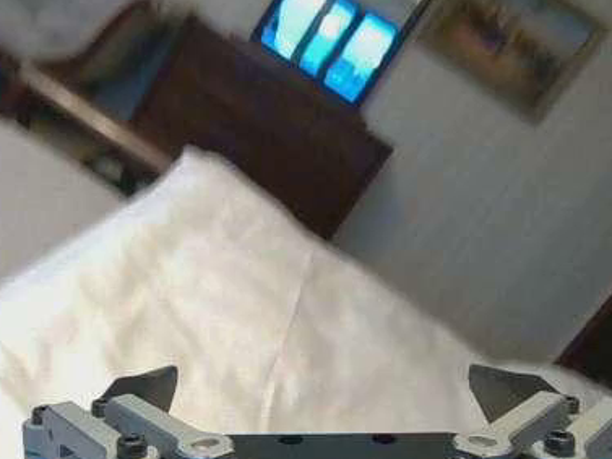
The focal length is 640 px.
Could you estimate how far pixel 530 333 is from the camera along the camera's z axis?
3740mm

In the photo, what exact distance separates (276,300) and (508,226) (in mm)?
2825

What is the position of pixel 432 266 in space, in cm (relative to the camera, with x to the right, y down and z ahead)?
(72.1, 21.4, 367.7)

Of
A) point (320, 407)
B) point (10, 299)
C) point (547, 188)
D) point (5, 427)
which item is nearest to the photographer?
point (5, 427)

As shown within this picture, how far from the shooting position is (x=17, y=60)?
109.73 inches

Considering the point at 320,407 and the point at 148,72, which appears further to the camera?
the point at 148,72

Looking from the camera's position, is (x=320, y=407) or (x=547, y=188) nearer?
(x=320, y=407)

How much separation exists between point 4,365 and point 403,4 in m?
3.174

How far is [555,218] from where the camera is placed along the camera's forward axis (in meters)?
3.586

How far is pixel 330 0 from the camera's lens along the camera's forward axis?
10.967ft

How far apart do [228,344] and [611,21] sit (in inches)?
128.84

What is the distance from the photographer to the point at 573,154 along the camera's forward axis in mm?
3505

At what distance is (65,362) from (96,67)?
254.8cm

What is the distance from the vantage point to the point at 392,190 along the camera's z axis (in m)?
3.587

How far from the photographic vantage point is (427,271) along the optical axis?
12.084 feet

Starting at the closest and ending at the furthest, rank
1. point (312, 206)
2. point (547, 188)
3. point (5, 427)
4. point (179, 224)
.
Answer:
point (5, 427) < point (179, 224) < point (312, 206) < point (547, 188)

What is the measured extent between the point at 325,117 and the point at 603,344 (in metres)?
2.004

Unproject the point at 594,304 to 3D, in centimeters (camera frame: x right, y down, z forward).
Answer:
(165.0, 42.7, 368.6)

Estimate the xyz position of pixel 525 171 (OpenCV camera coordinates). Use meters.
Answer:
(1.199, -0.320, 3.536)

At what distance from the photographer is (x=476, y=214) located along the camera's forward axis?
3.600m

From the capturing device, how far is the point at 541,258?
11.939 feet

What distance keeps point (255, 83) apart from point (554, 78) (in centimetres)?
161.0
